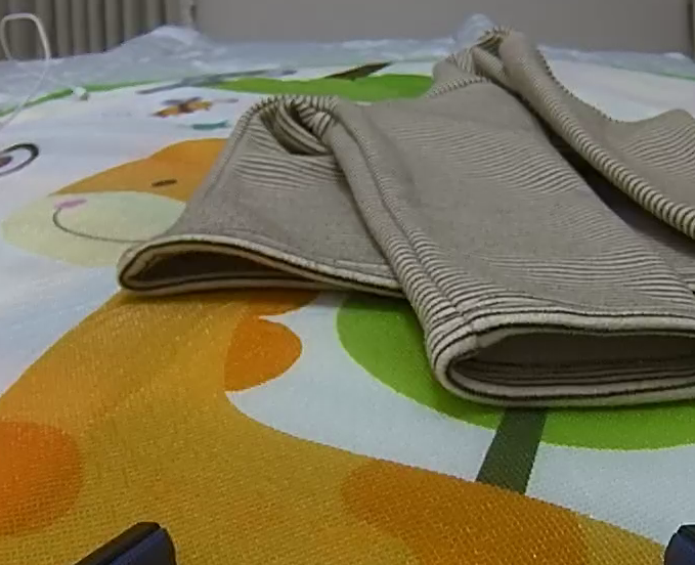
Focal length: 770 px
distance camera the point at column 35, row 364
That's 222 millimetres.
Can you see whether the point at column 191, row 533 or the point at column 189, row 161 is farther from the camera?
The point at column 189, row 161, it's more distant.
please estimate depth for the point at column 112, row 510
That's 163 millimetres.
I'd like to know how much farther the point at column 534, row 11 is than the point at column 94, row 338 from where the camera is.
by 1899 millimetres
